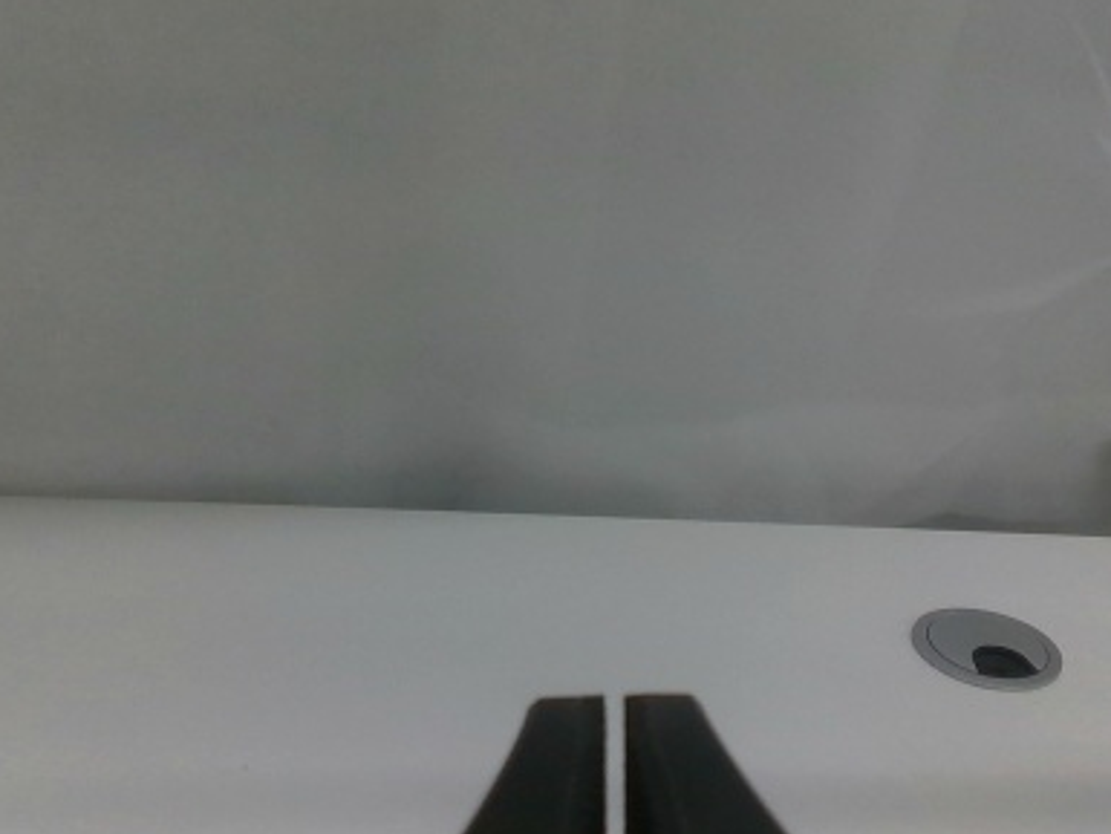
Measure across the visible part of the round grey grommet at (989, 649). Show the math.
Real size: about 5.6 cm
Opposite edges: (914, 637), (1059, 661)
Apparent size = sqrt((1059 - 914)^2 + (661 - 637)^2) = 147 px
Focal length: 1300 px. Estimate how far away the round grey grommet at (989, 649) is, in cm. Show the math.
Distance = focal length * real size / apparent size = 1300 * 5.6 / 147 = 49.5 cm
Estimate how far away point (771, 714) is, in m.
0.469
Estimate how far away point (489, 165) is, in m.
0.554
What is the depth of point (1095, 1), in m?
0.563
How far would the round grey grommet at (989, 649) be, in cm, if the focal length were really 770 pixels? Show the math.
Distance = focal length * real size / apparent size = 770 * 5.6 / 147 = 29.3 cm
